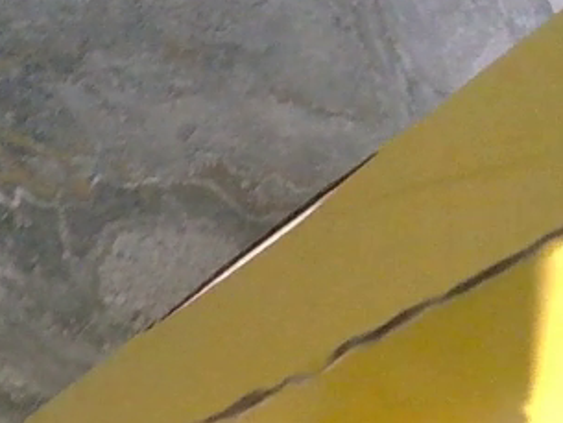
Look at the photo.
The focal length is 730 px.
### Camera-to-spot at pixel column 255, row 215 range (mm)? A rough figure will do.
I'd say 217 mm.

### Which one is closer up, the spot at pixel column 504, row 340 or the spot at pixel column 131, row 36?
The spot at pixel column 504, row 340 sits closer.

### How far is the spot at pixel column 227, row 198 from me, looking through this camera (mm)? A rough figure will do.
Estimated at 209 mm.

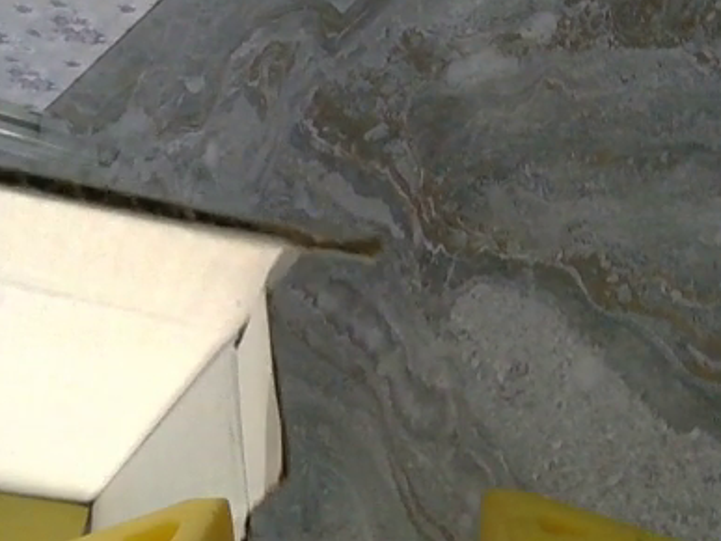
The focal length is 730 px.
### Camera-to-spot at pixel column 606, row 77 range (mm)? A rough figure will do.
I'd say 259 mm.

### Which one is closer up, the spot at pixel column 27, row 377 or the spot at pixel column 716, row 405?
The spot at pixel column 27, row 377 sits closer.

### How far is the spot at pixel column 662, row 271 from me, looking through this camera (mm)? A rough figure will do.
Estimated at 231 mm.

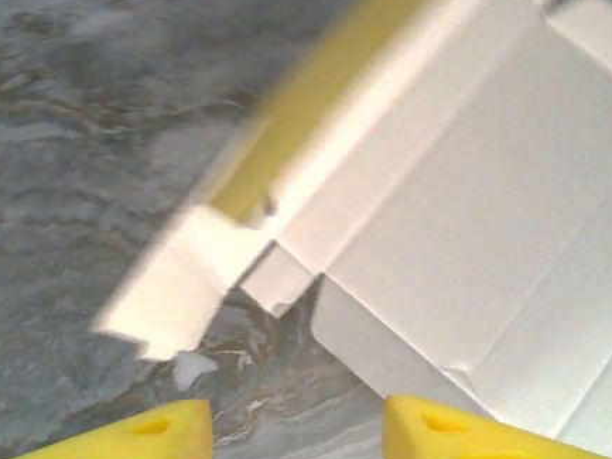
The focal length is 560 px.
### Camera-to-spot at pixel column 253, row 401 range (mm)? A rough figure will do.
I'd say 273 mm.

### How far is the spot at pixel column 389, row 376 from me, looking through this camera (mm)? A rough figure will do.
Estimated at 275 mm.

